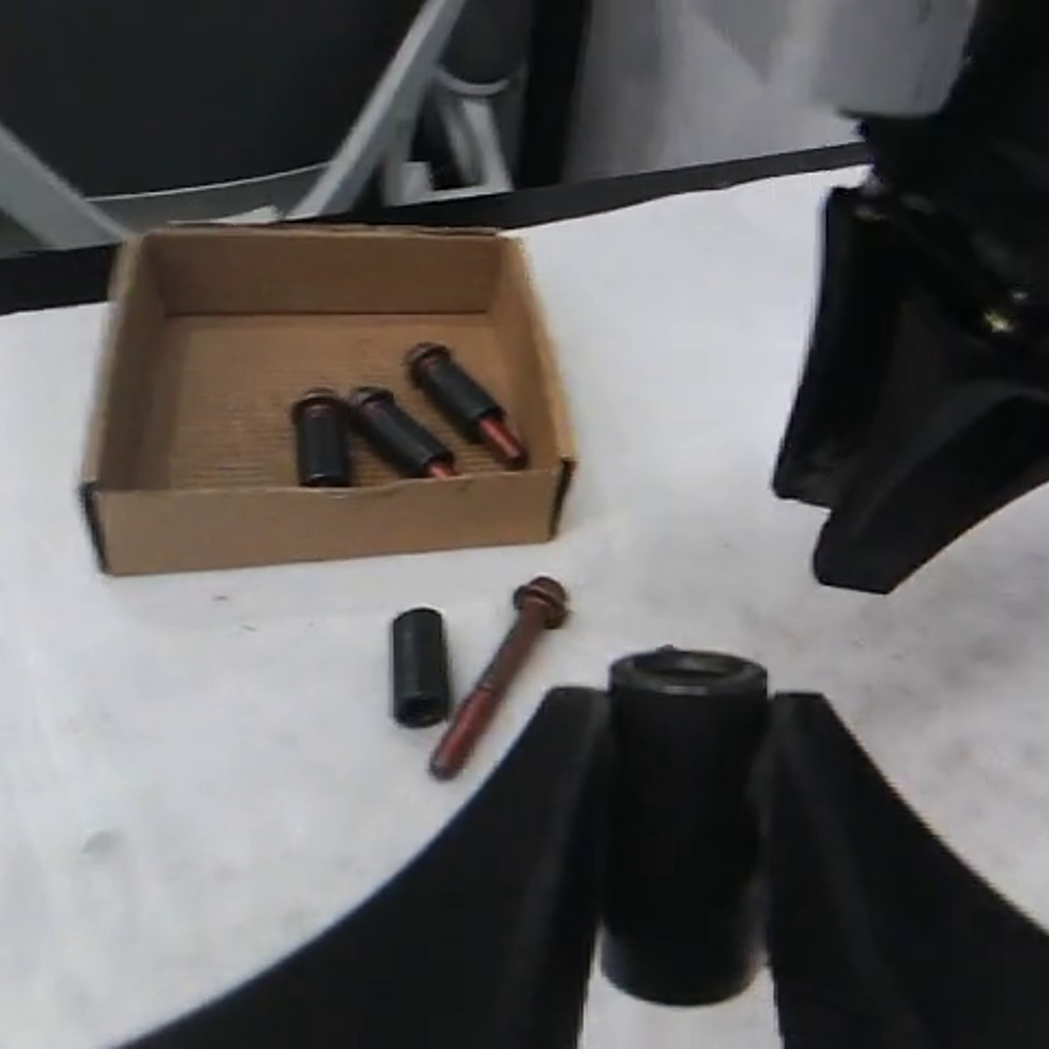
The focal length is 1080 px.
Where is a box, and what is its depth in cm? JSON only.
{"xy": [326, 527], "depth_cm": 35.7}
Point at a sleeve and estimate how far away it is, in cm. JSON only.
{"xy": [685, 877], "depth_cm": 10.7}
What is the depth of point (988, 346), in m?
0.204
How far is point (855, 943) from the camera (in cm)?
7.2
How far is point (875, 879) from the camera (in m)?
0.079
